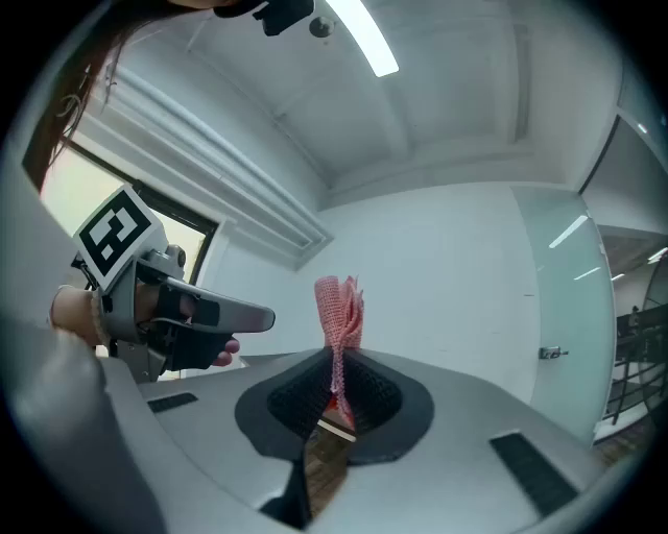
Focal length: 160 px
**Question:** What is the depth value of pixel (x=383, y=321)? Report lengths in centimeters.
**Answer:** 135.3 cm

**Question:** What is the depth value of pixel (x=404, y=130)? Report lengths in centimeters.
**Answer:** 182.0 cm

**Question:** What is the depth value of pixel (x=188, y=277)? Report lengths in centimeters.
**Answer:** 126.1 cm

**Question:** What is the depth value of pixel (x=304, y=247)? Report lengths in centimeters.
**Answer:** 229.4 cm

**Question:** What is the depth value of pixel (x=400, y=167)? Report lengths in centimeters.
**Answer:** 206.1 cm

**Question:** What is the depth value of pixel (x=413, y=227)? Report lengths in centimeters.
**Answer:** 151.0 cm

